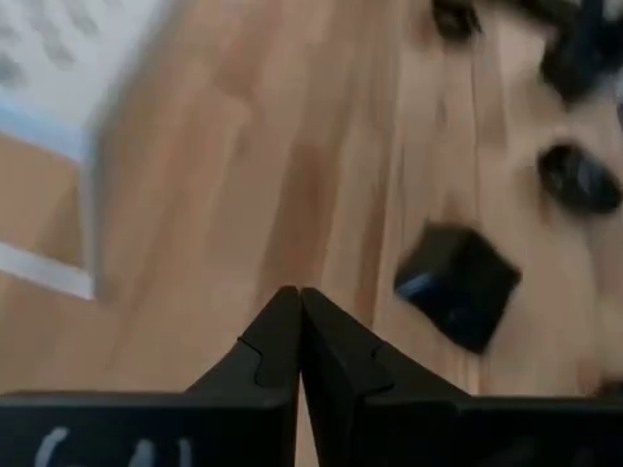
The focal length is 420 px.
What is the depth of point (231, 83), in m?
0.349
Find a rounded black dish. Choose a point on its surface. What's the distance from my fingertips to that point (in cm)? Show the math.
Where the fingertips would meet: pixel (305, 310), depth ≈ 11.0 cm
Rounded black dish: pixel (579, 180), depth ≈ 40.2 cm
Ahead = object depth - fingertip depth = 40.2 - 11.0 = 29.2 cm
Right of the fingertips ≈ 29.2 cm
Down from the fingertips ≈ -7.4 cm
Total distance = sqrt(ahead^2 + right^2 + down^2) = sqrt(29.2^2 + 29.2^2 + (-7.4)^2) = 42.0 cm
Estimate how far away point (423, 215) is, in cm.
35.2
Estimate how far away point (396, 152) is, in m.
0.376
